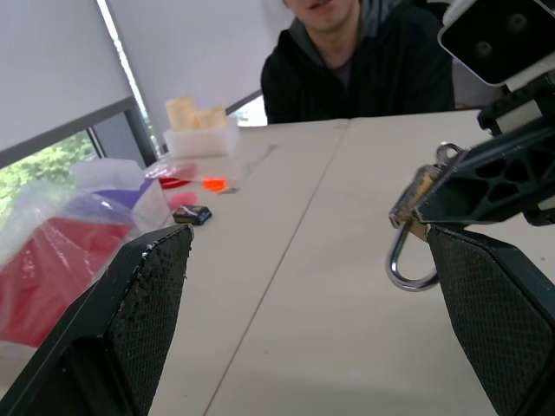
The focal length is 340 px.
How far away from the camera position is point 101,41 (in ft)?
2.791

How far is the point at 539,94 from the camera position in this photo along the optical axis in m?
0.120

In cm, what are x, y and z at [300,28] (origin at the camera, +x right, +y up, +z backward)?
(5.7, 44.1, -82.5)

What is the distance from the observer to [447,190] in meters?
0.109

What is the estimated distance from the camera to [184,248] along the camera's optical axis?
93mm

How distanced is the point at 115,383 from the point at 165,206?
427 mm

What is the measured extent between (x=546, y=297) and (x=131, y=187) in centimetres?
43.0

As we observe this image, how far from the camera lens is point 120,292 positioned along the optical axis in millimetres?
63

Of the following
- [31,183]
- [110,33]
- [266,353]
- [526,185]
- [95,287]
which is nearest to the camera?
[95,287]

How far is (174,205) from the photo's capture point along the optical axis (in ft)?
1.625

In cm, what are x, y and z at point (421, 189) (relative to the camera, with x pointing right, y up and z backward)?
(4.9, 0.7, -11.5)

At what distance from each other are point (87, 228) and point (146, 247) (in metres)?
0.294

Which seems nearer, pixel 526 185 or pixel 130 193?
pixel 526 185

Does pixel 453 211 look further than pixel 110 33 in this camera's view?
No

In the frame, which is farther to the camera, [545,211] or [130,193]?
[130,193]

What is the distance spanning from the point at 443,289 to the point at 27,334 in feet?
0.924

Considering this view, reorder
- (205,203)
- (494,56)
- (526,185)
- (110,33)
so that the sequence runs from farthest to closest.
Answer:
(110,33), (205,203), (494,56), (526,185)

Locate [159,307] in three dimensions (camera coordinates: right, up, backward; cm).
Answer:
(-2.6, -2.1, -7.4)

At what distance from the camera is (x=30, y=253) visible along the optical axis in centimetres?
28.9

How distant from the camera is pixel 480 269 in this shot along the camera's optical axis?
0.246 feet

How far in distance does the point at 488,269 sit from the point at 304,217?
35.0cm

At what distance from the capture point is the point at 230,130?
2.209 ft

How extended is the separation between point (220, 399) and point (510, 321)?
220 millimetres
